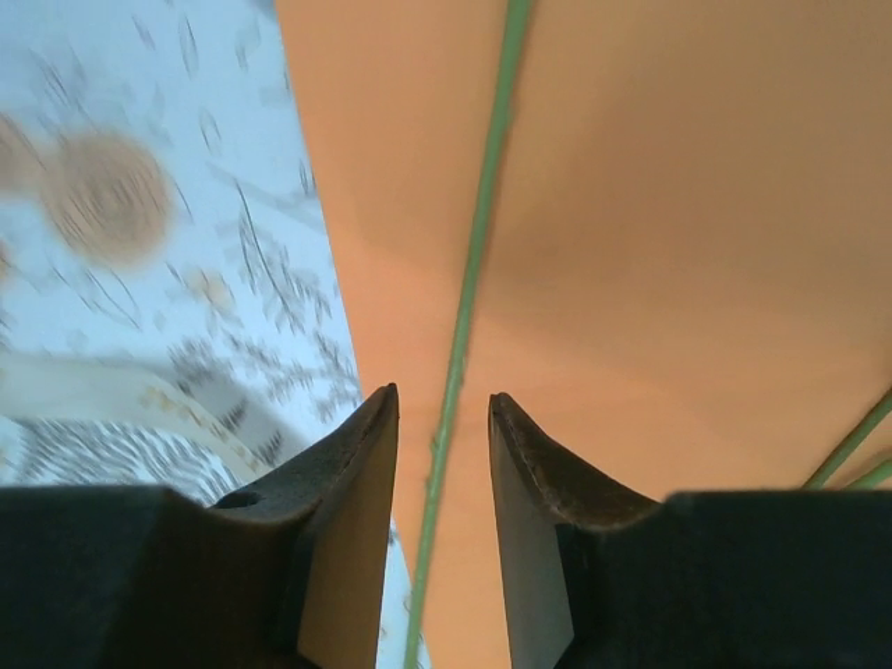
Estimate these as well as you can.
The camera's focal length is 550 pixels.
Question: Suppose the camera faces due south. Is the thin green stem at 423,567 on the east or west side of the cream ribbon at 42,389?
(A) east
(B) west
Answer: B

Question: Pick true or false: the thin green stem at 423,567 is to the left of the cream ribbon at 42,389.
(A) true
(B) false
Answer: B

